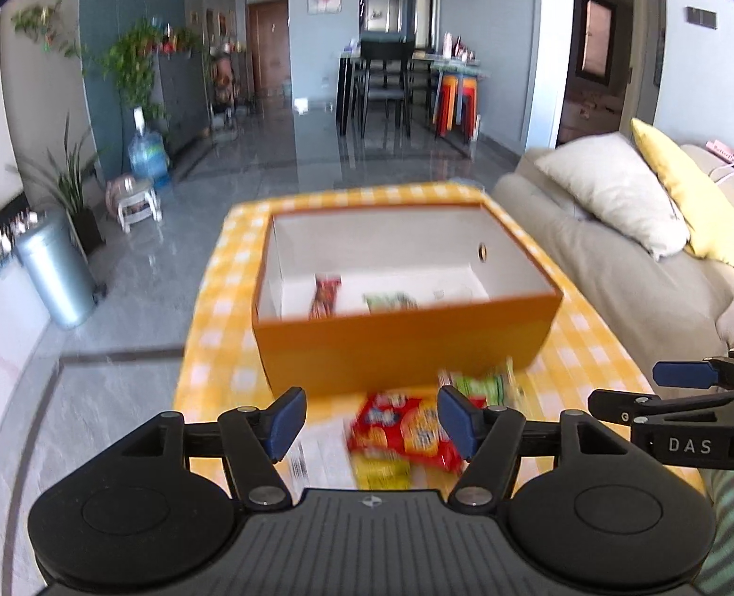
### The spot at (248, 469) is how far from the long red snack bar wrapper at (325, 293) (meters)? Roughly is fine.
0.38m.

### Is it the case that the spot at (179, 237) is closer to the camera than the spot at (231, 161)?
Yep.

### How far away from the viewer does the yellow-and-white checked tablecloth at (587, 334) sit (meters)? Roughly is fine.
0.42m.

